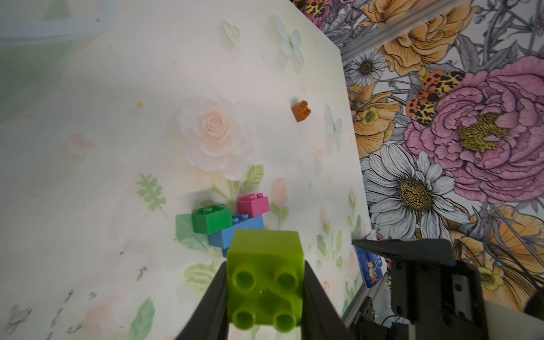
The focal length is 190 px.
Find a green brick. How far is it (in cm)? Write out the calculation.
Location: (265, 259)
Opposite edges: (227, 278), (303, 282)
Size in the image = √((303 - 227)² + (282 - 278)²) = 76 px
Real size ≈ 2.9 cm
Depth = focal length × real size / size in the image = 190 × 2.9 / 76 = 7.2 cm
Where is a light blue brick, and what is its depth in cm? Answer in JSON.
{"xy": [220, 240], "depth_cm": 21.0}
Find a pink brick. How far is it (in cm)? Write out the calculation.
Location: (252, 204)
Opposite edges: (237, 208), (268, 202)
Size in the image = √((268 - 237)² + (208 - 202)²) = 32 px
Real size ≈ 4.3 cm
Depth = focal length × real size / size in the image = 190 × 4.3 / 32 = 25.5 cm
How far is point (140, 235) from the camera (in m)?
0.180
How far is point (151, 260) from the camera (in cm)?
18.3
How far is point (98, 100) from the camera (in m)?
0.173
